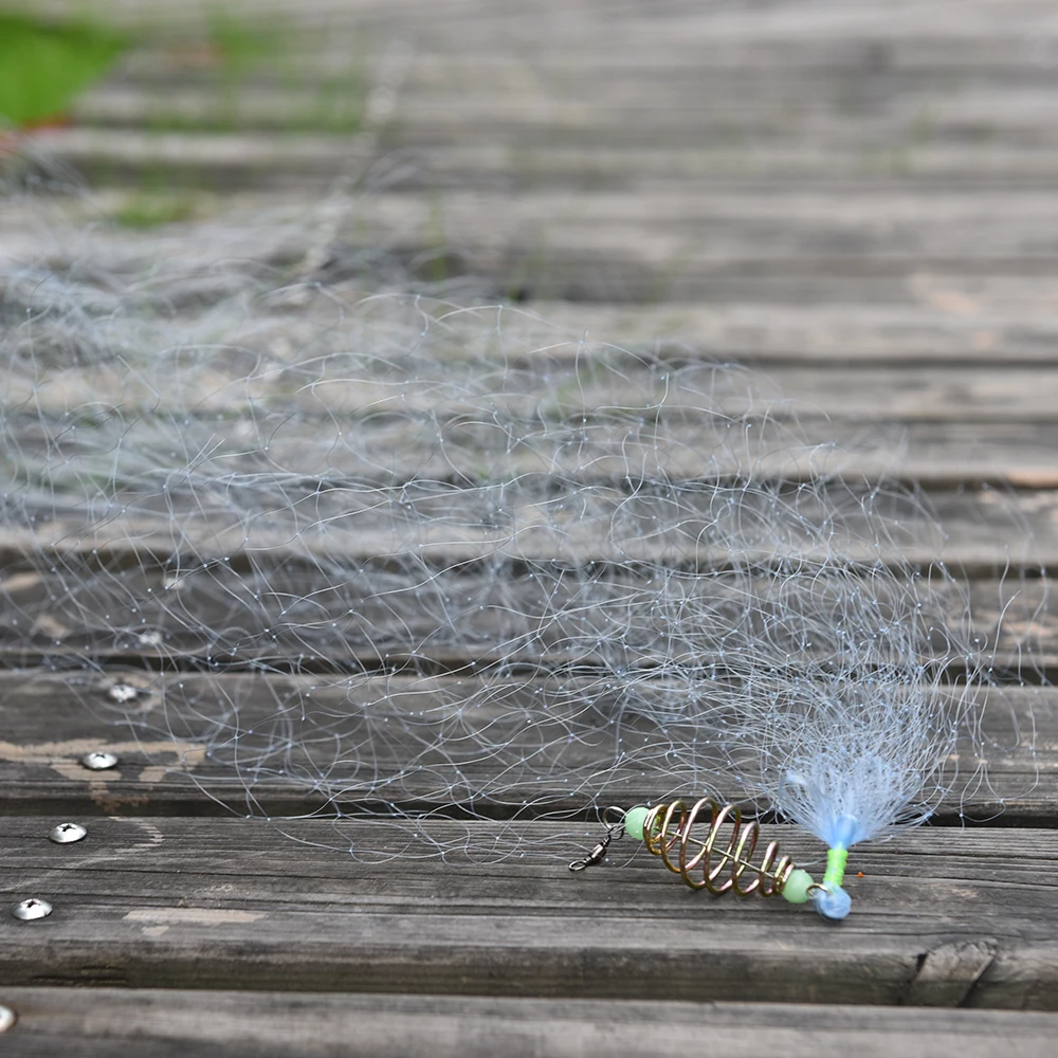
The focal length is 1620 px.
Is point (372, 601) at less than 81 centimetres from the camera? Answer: Yes
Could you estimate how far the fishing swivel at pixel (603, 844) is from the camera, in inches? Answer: About 16.1 inches
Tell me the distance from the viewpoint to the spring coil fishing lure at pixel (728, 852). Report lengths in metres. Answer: About 0.394 metres
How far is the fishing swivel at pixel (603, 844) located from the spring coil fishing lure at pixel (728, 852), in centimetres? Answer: About 3.3 centimetres
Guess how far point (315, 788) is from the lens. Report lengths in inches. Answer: About 17.2 inches
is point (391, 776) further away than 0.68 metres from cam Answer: No
